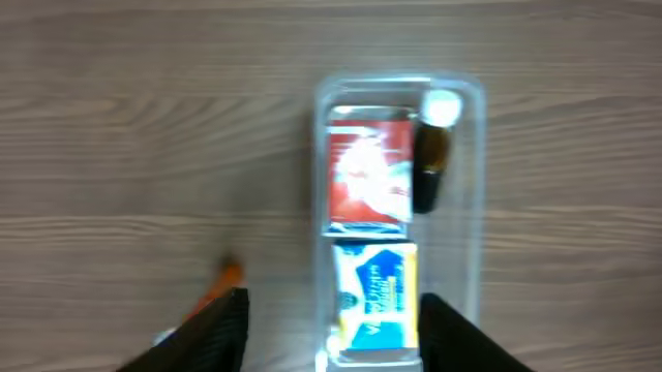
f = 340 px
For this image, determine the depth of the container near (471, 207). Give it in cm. Approximately 37.0 cm.
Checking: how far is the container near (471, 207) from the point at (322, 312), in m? roughly 0.203 m
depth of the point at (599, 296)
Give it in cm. It's about 38.6 cm away.
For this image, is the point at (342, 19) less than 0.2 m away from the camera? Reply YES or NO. NO.
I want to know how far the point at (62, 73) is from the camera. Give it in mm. It's 341 mm away.
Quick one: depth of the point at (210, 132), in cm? It's roughly 35.2 cm from the lens.
